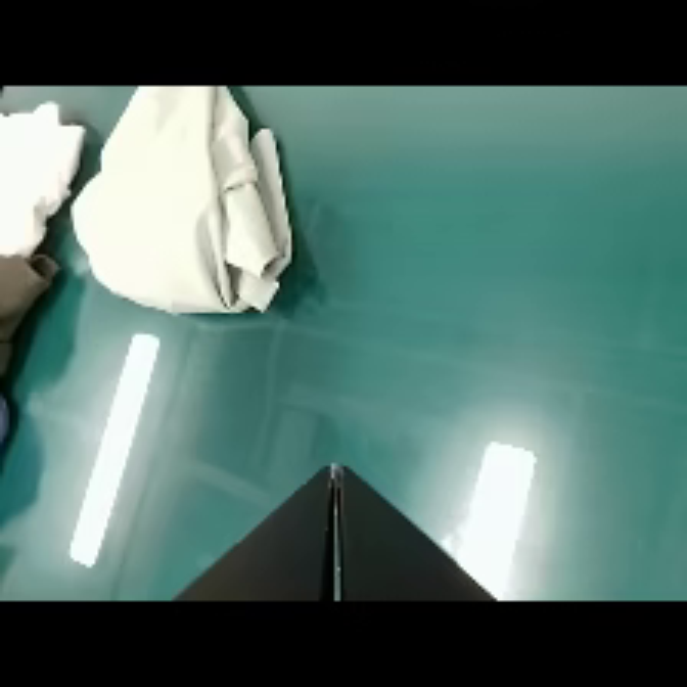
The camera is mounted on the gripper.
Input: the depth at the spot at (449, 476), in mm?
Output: 438
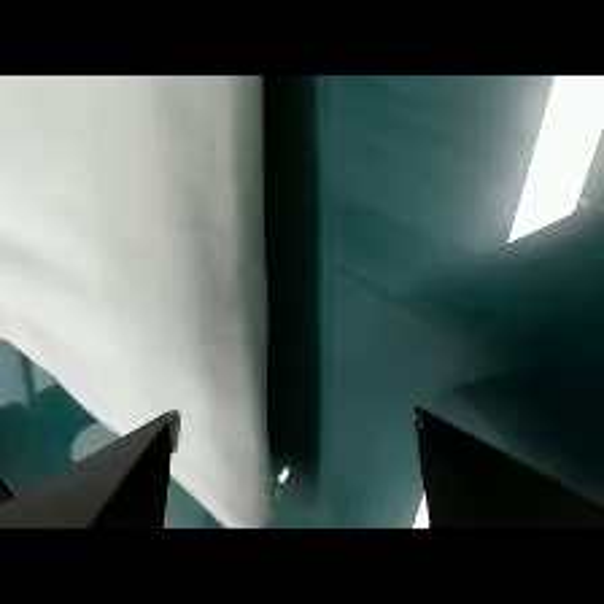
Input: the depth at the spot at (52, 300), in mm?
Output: 280
